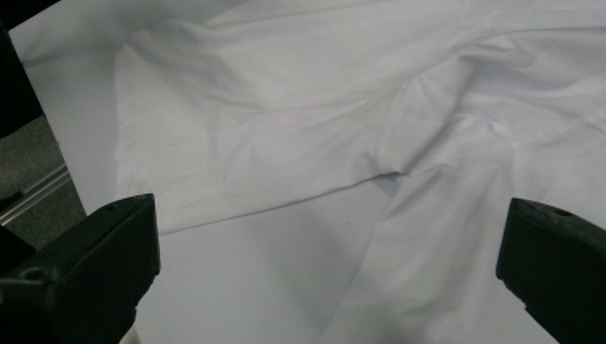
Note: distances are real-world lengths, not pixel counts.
Measure the straight-line distance from pixel (x=183, y=71) to pixel (x=184, y=180). Tell me briefly.

Around 107 millimeters.

Does pixel (x=322, y=88) sit beyond the 100 millimeters mark from the camera?

yes

How far from the camera would you say pixel (x=183, y=71) is? Tell me briefly.

It's about 288 millimeters away.

How far does the camera sit from pixel (x=184, y=180)? Tell me briefly.

I'd say 234 millimeters.

Estimate the distance between the camera and pixel (x=239, y=324). Tell me briefly.

181 millimeters, roughly.

For this photo, is pixel (x=472, y=53) or pixel (x=290, y=277) closer to the camera? Tell me briefly.

That's pixel (x=290, y=277).

